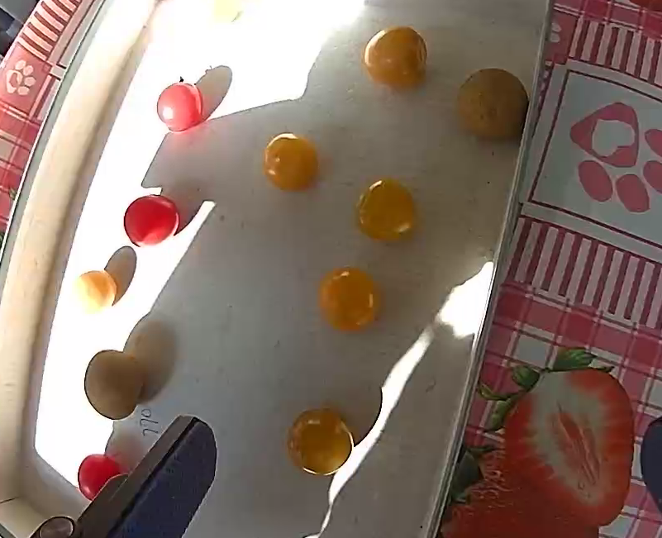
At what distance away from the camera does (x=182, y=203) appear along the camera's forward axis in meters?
0.21

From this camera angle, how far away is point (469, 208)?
0.593 ft

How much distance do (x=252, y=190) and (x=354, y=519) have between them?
134mm

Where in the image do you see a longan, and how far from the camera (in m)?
[491, 103], 0.167 m

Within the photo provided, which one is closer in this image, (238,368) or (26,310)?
(238,368)

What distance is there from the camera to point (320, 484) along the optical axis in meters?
0.18

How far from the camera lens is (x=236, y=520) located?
186mm

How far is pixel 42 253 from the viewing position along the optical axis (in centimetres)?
22.6

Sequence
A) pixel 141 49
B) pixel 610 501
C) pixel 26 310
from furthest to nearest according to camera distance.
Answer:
pixel 141 49 → pixel 26 310 → pixel 610 501

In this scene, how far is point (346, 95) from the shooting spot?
0.20 metres

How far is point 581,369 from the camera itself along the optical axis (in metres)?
0.16

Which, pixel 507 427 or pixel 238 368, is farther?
pixel 238 368

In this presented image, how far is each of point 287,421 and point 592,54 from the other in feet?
0.64

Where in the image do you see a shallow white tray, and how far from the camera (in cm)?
[506,242], 14.6 cm

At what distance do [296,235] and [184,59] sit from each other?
0.11 metres

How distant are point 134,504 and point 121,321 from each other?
0.15m

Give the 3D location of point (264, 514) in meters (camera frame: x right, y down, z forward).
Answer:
(-0.029, 0.095, 0.183)

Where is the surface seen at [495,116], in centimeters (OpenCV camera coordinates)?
(5.7, -5.5, 16.8)

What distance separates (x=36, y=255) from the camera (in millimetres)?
222
